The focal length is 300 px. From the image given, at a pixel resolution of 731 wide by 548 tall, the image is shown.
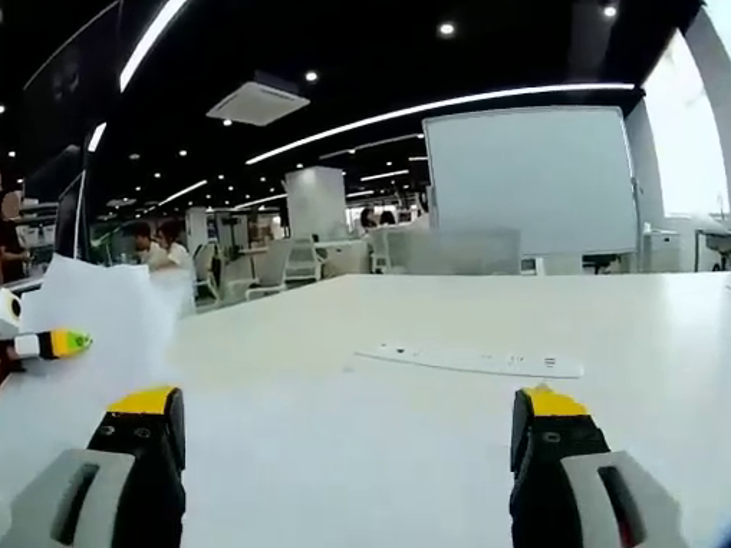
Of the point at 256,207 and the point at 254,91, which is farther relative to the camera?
the point at 256,207

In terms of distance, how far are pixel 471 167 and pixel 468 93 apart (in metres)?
3.115

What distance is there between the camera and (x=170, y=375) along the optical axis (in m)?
0.335

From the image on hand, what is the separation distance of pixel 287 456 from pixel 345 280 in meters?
0.837

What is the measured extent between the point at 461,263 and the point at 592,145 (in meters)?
0.747

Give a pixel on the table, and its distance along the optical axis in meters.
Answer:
[362, 469], 0.189 meters

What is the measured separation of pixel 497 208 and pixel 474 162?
0.201 meters

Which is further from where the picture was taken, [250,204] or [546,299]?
[250,204]

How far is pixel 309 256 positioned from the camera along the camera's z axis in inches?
135.65

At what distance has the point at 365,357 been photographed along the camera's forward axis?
396mm

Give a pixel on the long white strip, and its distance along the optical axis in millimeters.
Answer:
(468, 360), 354 millimeters

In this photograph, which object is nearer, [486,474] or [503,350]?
[486,474]

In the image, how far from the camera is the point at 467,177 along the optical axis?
1102 millimetres

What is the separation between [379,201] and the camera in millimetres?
4679

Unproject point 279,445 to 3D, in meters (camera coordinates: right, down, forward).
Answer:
(-0.070, 0.145, 0.218)

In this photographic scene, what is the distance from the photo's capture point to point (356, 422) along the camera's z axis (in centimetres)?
25.1

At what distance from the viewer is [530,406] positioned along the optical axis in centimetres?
9.0

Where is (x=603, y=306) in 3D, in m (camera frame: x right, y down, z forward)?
(0.459, 0.069, 0.447)

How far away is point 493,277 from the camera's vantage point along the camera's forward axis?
0.850 m

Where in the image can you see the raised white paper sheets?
[89,326]
